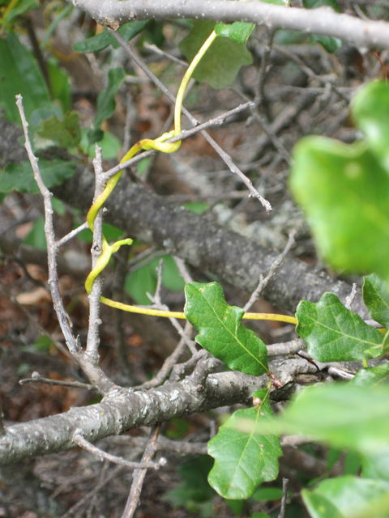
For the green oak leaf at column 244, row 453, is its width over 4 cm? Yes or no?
No
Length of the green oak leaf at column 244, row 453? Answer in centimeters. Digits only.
4
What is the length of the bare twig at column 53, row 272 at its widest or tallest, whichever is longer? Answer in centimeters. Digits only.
12
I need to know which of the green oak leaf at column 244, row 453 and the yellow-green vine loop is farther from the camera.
yellow-green vine loop
